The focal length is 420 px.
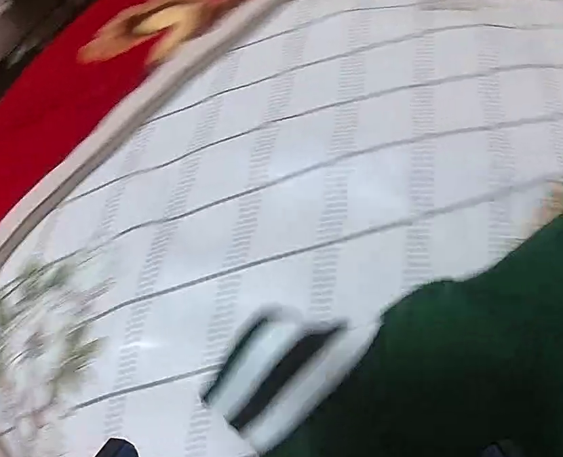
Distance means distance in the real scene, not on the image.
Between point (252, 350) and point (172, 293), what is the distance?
2.39 inches

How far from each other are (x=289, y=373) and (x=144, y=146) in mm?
211

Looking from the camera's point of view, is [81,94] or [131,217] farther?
[81,94]

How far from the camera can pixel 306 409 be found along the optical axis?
0.580 ft

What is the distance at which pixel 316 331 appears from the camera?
7.88 inches

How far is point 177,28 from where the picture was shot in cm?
37.5

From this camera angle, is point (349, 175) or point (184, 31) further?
point (184, 31)

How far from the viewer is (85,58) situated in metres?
0.391

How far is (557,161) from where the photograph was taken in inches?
8.72

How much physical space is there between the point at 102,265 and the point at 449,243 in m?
0.209

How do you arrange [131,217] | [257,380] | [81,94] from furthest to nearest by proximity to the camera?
[81,94] → [131,217] → [257,380]

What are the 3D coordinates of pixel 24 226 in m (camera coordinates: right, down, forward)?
(-0.212, -0.013, 0.299)

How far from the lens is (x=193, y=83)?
33.3 centimetres

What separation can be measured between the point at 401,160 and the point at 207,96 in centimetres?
16.4

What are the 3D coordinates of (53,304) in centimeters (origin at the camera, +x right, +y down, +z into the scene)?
(-15.7, 4.4, 25.3)

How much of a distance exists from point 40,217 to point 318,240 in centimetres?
22.7

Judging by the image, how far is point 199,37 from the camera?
0.359m

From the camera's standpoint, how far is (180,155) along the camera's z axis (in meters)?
0.291

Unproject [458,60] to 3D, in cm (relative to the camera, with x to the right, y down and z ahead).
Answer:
(12.5, -13.0, 27.2)

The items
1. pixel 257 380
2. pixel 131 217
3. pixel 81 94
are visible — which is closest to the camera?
pixel 257 380

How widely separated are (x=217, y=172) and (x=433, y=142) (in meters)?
0.136

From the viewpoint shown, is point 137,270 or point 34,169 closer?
point 137,270

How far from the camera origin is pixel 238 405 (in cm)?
18.6
